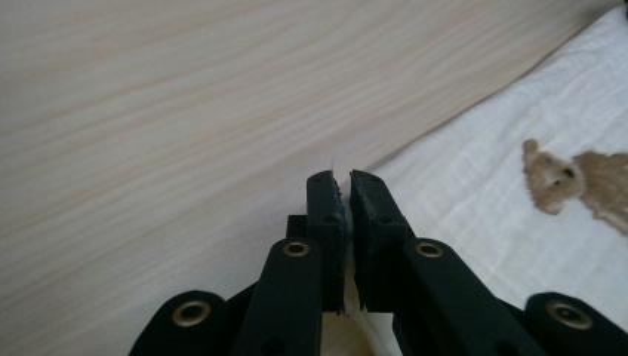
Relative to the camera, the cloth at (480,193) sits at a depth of 14.9cm.
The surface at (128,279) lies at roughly 12.2cm from the camera.
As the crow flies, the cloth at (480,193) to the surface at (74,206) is 17.9cm.
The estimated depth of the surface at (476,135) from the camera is 17.1cm.
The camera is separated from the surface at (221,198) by 14.2cm.
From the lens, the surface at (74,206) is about 13.5cm away.
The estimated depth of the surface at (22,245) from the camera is 12.5cm.
